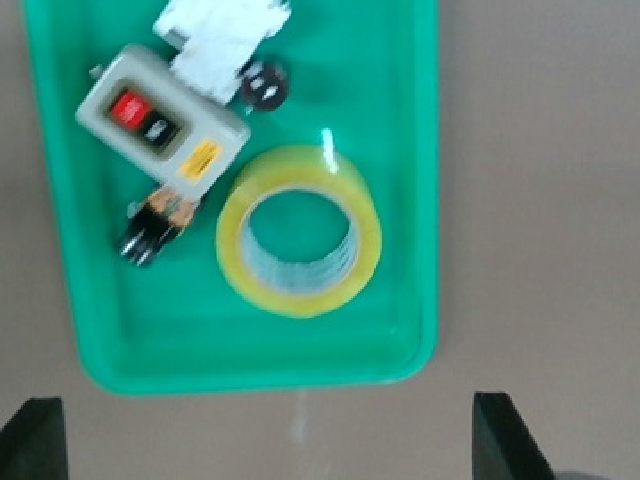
Question: How far ahead, along the approach direction, is the tape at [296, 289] from the gripper fingers? Reply in plain English.
Answer: Looks like 31.5 cm.

Question: Is the gripper pointing at the tape tightly enough, meaning within 4 cm? Reply YES or NO.
Answer: NO

